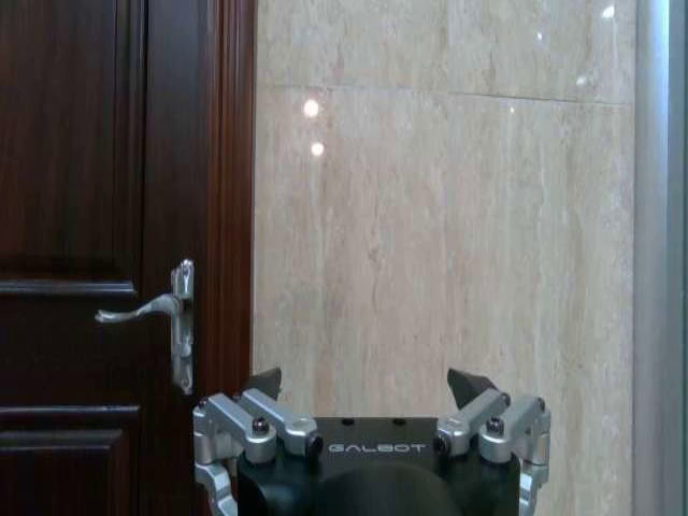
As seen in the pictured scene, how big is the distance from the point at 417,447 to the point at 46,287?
61.8 cm

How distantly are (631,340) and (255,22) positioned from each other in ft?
1.952

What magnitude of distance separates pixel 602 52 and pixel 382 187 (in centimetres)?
34.2

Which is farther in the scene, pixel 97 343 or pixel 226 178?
pixel 97 343

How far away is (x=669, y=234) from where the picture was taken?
45.3cm

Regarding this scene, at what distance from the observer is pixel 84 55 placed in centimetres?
53.0

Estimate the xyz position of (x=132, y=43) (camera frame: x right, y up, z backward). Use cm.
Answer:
(-33.0, 25.5, -53.5)

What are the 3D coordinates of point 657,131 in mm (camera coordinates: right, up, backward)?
(411, 132, -461)

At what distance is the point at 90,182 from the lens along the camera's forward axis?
1.737 ft

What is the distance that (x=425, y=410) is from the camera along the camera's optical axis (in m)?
0.462

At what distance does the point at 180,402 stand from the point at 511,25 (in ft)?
2.065

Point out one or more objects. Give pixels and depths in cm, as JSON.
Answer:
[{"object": "beige marble-tiled wall", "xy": [440, 215], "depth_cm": 46.5}]

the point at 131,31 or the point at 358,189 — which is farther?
the point at 131,31

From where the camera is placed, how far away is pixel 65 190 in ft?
1.730

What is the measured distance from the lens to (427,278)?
46.3cm

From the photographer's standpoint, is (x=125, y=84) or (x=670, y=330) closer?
(x=670, y=330)

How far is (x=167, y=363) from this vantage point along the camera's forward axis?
53.3cm

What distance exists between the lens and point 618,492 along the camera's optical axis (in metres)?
0.480
